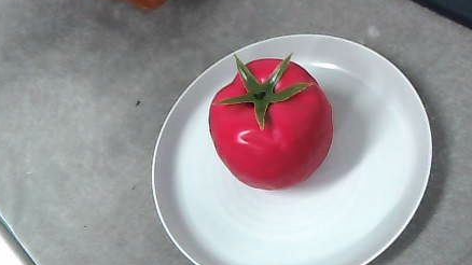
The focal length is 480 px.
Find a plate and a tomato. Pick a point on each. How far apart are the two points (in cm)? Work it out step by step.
Plate: pixel (302, 236), depth ≈ 31.9 cm
Tomato: pixel (271, 117), depth ≈ 28.5 cm
Offset across the image ≈ 7.7 cm
Depth offset = 31.9 − 28.5 = 3.4 cm
Total distance = √(offset across the image² + depth offset²) = √(7.7² + 3.4²) = 8.4 cm
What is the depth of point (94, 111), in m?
0.42
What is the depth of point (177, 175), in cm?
36.5
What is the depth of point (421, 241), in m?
0.29
